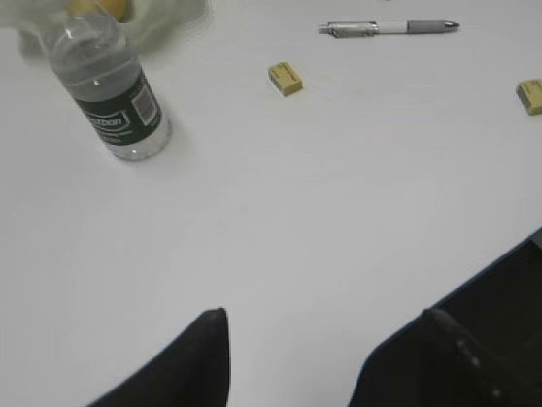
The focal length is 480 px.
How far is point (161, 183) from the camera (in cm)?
41.5
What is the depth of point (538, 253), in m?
1.17
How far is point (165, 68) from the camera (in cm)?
48.6
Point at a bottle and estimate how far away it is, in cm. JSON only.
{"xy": [91, 55], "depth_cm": 33.9}
